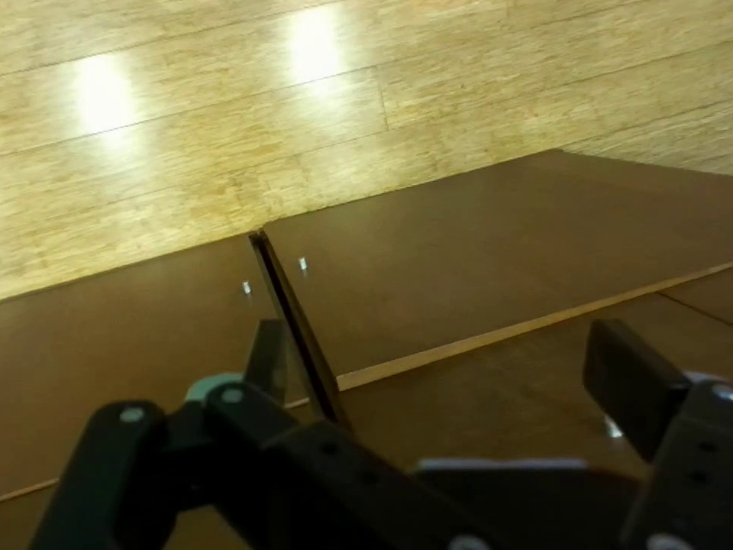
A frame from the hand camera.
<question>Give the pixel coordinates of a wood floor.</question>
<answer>column 145, row 137</answer>
